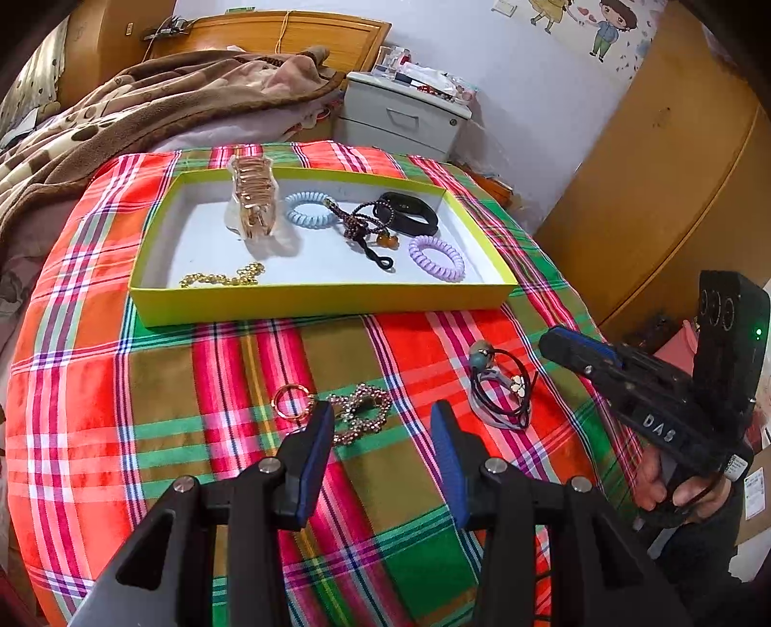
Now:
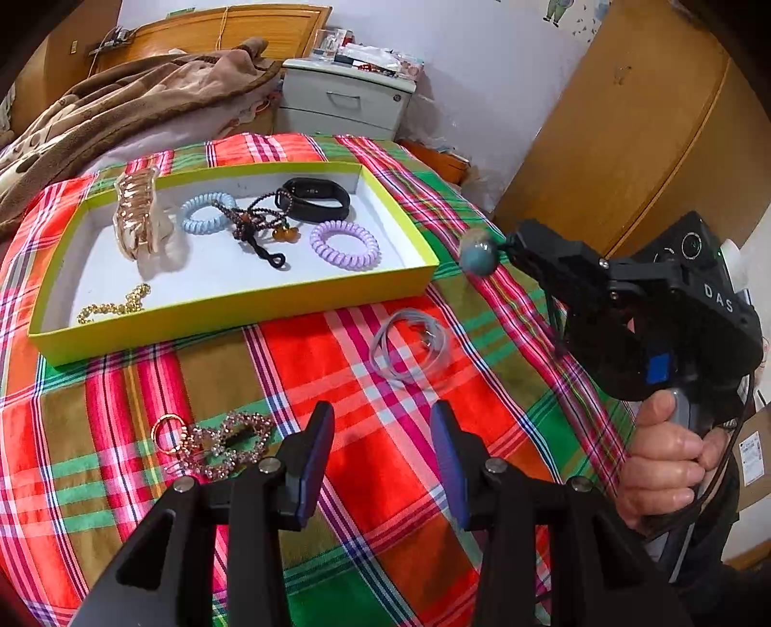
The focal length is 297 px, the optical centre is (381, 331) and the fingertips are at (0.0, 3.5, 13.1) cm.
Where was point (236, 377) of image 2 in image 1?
[357, 356]
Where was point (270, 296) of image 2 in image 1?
[382, 291]
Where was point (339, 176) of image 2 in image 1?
[424, 196]
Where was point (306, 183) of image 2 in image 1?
[399, 198]
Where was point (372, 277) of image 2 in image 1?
[463, 288]
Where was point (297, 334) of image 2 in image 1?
[404, 327]
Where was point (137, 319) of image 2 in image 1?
[254, 293]
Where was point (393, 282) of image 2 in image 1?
[478, 295]
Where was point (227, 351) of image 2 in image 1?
[348, 333]
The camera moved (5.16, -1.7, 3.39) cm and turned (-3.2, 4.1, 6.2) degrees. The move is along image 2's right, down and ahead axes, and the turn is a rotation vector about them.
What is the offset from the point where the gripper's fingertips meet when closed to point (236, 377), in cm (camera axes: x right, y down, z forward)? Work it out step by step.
In image 1: (357, 356)
Lens distortion: too large to triangulate
Depth: about 14.4 cm
Right of the camera: about -7.7 cm
Down from the camera: about 2.4 cm
From the fingertips = (right, down, depth) - fingertips = (-7.7, 2.4, 14.4) - (0.0, 3.5, 13.1) = (-7.7, -1.1, 1.3) cm
Would closing now pinch that exact spot? no
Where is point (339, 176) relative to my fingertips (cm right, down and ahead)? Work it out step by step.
In image 1: (424, 196)
Lens distortion: too large to triangulate
Depth: about 25.9 cm
Right of the camera: about -4.0 cm
Down from the camera: about -15.1 cm
From the fingertips = (right, down, depth) - fingertips = (-4.0, -15.1, 25.9) - (0.0, 3.5, 13.1) = (-4.0, -18.6, 12.8) cm
Would closing now pinch that exact spot? no
